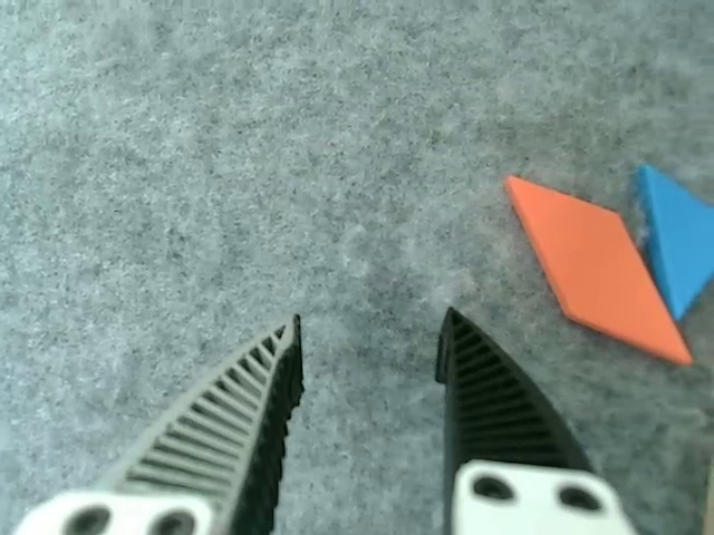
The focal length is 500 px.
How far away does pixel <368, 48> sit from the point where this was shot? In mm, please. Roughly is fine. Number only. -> 188
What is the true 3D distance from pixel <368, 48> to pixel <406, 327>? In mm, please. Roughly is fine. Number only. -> 105
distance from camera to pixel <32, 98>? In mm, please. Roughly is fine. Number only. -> 203
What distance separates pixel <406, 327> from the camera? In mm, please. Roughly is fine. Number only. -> 165
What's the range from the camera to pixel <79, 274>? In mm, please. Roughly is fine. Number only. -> 186
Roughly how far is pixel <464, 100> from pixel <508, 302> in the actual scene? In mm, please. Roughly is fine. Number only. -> 73
